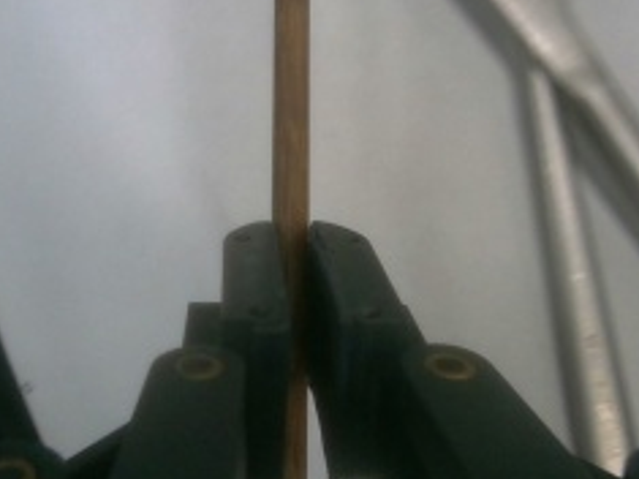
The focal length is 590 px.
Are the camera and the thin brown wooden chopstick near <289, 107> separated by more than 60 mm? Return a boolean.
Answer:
True
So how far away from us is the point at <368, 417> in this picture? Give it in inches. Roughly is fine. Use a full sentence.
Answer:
The point at <368, 417> is at a depth of 3 in.
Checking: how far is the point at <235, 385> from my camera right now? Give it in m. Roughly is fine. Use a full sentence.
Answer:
The point at <235, 385> sits 0.06 m from the camera.
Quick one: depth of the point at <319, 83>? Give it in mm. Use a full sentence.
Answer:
The distance between the lens and the point at <319, 83> is 159 mm.
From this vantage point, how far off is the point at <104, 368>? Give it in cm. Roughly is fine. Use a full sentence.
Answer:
The camera sees the point at <104, 368> at a depth of 15 cm.
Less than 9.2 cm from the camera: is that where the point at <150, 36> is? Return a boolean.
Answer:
False
